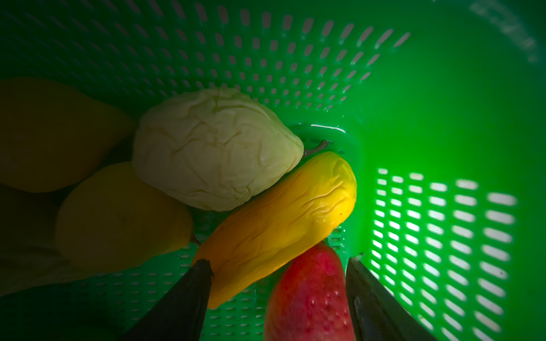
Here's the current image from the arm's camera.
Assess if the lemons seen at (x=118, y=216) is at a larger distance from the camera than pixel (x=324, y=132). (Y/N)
N

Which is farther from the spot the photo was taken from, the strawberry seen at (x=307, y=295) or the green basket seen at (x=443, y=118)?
the strawberry

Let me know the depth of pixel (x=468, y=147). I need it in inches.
approx. 3.5 in

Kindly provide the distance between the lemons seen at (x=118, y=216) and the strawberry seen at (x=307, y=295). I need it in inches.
approx. 4.5 in

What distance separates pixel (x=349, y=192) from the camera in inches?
approx. 4.4 in

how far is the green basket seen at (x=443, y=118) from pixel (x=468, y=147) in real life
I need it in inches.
approx. 0.6 in

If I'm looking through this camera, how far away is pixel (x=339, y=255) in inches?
approx. 6.2 in

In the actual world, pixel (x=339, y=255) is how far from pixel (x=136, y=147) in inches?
approx. 6.2 in

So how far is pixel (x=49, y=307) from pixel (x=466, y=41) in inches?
approx. 10.8 in

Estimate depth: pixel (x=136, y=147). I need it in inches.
approx. 3.3 in

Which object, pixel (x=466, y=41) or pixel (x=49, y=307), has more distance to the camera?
pixel (x=49, y=307)

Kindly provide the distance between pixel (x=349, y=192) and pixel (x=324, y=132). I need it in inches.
approx. 2.0 in

